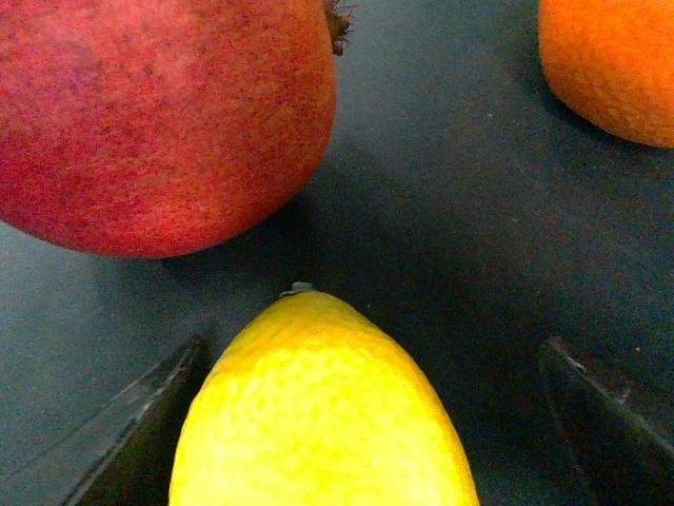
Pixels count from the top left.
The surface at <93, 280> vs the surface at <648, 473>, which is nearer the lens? the surface at <648, 473>
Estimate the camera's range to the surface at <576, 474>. approx. 10.2 cm
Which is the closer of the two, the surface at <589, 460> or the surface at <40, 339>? the surface at <589, 460>
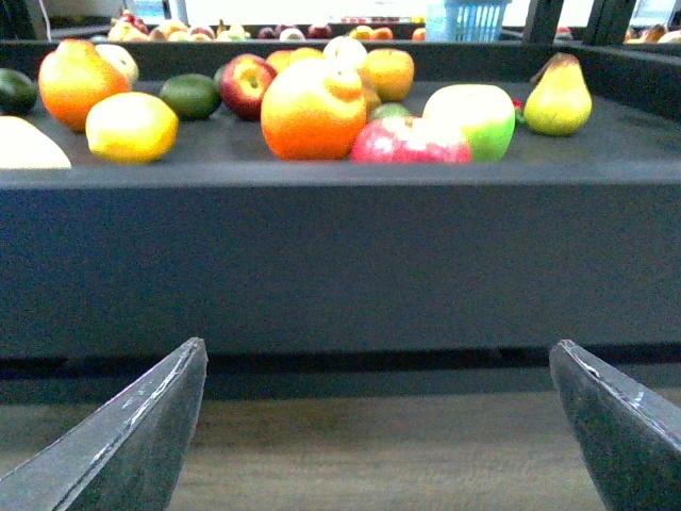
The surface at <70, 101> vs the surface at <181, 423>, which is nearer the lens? the surface at <181, 423>
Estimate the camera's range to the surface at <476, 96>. approx. 37.5 cm
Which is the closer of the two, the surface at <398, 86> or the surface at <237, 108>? the surface at <237, 108>
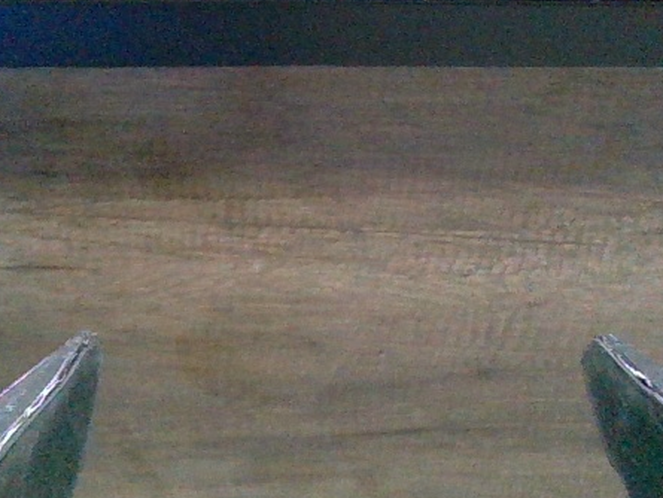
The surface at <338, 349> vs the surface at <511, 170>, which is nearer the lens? the surface at <511, 170>
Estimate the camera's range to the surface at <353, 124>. approx. 27.7 cm
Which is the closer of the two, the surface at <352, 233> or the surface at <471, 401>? the surface at <352, 233>
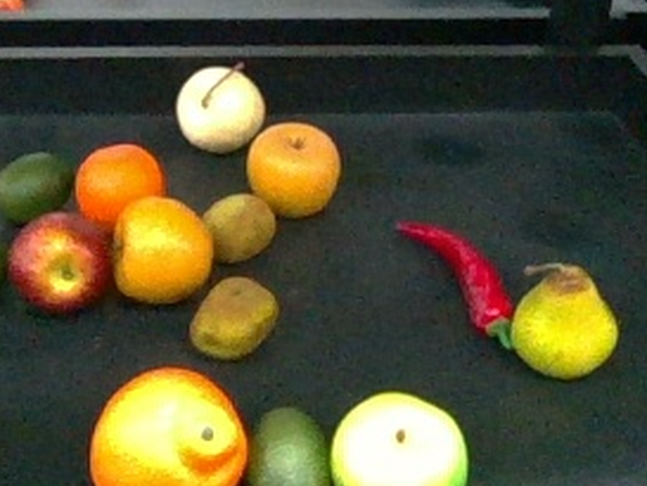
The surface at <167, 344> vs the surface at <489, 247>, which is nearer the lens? the surface at <167, 344>
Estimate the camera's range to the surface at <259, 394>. approx. 69.2 cm
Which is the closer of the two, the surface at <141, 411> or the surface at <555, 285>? the surface at <141, 411>
